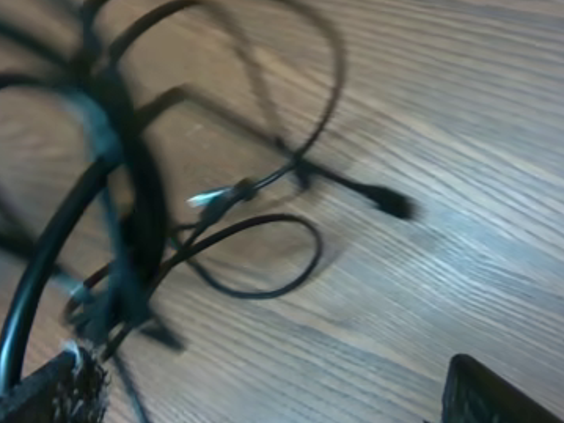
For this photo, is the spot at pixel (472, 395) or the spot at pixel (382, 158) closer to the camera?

spot at pixel (472, 395)

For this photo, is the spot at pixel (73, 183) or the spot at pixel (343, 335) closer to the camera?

spot at pixel (343, 335)

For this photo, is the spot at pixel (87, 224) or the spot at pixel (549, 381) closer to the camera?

spot at pixel (549, 381)

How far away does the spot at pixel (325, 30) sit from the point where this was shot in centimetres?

41.9

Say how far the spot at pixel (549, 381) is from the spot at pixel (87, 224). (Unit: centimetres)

38.7

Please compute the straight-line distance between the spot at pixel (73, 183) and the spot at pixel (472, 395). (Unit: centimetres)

45.6

